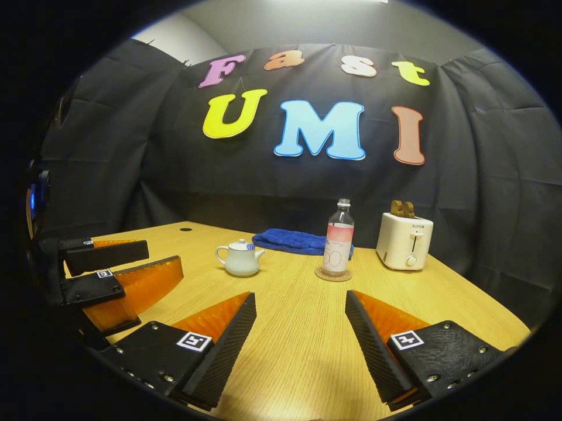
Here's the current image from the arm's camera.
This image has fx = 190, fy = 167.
In this photo, of the point at [256, 106] and the point at [307, 318], the one closer to the camera is the point at [307, 318].
The actual distance between the point at [432, 147] and the point at [256, 106] is close to 80.4 centimeters.
The segment joining the point at [160, 175] and the point at [397, 256] has a length of 103.0 centimeters.
The depth of the point at [397, 256] is 40.8 centimeters.
